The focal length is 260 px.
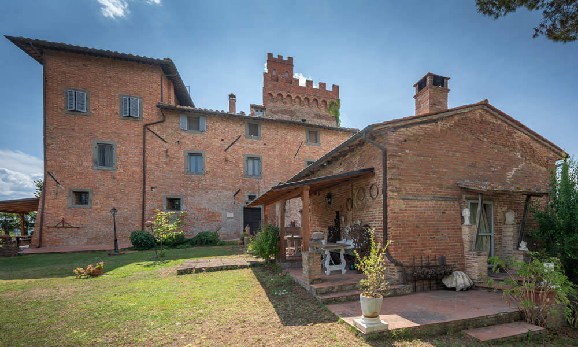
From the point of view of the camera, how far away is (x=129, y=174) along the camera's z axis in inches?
602

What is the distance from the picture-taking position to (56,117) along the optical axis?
14.6 meters

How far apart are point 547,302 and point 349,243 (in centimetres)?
387

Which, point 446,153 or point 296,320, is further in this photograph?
point 446,153

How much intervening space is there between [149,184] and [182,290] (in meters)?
11.4

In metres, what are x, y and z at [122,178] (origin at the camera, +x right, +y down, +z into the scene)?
(-9.69, 0.32, 15.19)

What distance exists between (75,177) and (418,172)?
17.2 metres

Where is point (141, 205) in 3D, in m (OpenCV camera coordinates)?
(-8.61, 1.88, 15.30)

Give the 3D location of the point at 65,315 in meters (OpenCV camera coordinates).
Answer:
(-3.90, 2.47, 4.55)

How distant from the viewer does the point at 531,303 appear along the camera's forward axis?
14.1ft

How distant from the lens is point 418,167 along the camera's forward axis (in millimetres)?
6246

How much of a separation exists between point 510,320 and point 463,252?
2.05 m

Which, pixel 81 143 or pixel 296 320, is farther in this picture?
pixel 81 143

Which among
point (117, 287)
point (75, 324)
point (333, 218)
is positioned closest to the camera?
point (75, 324)

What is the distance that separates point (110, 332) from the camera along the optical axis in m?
3.88

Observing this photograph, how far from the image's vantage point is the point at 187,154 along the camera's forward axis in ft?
54.1

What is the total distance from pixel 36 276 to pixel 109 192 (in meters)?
8.07

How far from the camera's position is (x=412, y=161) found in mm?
6215

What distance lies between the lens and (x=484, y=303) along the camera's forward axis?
15.9 ft

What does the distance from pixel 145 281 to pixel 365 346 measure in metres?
5.86

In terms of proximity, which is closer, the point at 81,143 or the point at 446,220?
the point at 446,220

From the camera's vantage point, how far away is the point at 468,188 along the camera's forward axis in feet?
21.2

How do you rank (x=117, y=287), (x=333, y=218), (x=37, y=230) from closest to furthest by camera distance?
(x=117, y=287) → (x=333, y=218) → (x=37, y=230)
